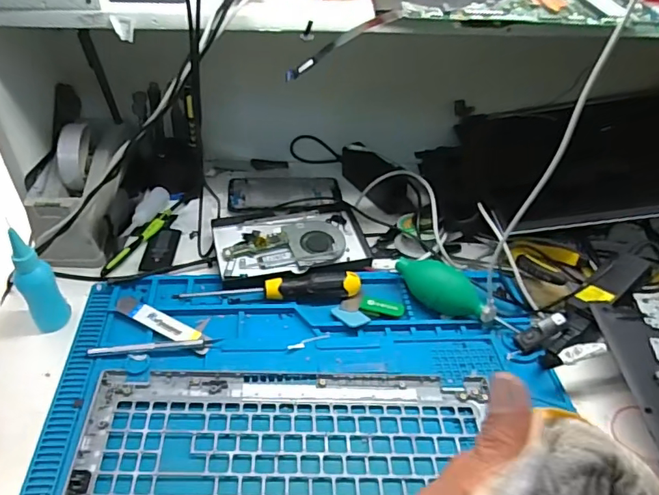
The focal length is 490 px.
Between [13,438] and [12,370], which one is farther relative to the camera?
[12,370]

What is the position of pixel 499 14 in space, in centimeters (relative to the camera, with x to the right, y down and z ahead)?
(14.5, -20.0, 43.4)

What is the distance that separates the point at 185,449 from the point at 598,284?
444mm

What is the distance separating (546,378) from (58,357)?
48.0 centimetres

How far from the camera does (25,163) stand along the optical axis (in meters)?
0.525

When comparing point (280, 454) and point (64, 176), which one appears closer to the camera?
point (280, 454)

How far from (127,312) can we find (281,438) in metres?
0.213

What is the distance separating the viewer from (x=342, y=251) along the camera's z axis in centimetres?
58.8

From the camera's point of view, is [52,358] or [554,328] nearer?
[52,358]

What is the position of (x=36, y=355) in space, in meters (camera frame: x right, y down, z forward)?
(-0.288, 0.106, 0.457)

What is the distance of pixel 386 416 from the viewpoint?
1.467ft

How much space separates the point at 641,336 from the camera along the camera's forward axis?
1.595 feet

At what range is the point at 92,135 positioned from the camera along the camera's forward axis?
60.0cm

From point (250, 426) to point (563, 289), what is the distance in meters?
0.368

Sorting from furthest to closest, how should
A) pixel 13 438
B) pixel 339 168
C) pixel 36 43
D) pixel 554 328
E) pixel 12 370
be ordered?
1. pixel 339 168
2. pixel 36 43
3. pixel 554 328
4. pixel 12 370
5. pixel 13 438

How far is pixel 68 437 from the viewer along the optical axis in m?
0.408

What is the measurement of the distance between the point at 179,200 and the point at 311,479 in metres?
0.405

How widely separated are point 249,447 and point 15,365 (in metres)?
0.240

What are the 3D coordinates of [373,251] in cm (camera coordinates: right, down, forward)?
(5.3, 0.5, 60.5)

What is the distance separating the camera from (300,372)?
46.4 centimetres

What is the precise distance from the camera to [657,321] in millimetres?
500

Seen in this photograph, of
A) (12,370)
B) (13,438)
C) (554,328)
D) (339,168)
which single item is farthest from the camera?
(339,168)

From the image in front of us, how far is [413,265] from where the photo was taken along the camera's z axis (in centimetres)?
54.4
